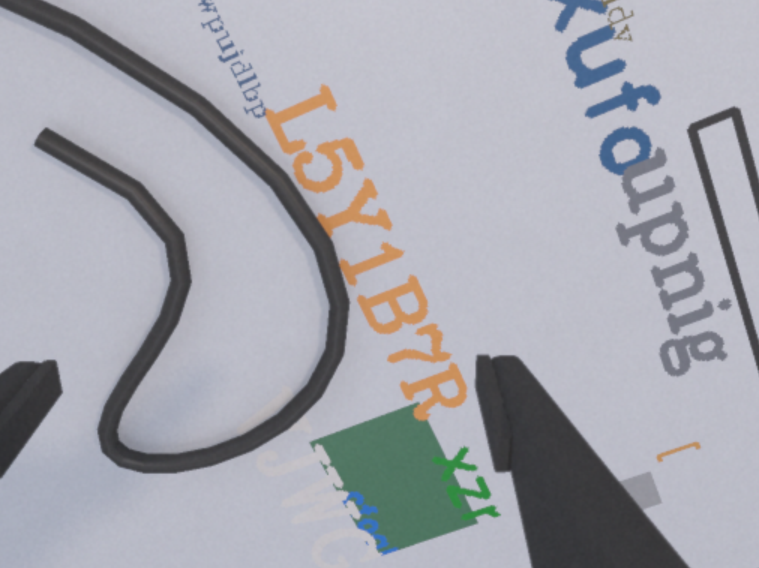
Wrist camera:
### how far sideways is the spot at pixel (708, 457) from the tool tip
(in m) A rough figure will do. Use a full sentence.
The side offset from the fingertips to the spot at pixel (708, 457) works out to 0.13 m to the right.

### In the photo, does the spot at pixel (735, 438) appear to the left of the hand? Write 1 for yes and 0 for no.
0

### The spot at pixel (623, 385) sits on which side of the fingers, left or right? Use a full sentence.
Horizontally, the spot at pixel (623, 385) is offset from the gripper to the right.

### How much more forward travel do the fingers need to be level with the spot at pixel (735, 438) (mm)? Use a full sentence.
Along the tool axis, the spot at pixel (735, 438) sits beyond the tool tip by 102 mm.

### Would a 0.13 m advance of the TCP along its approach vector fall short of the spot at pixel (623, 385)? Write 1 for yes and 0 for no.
0

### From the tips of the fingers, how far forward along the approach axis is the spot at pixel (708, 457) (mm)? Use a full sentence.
Measured along the approach axis, the fingertips are short of the spot at pixel (708, 457) by 102 mm.

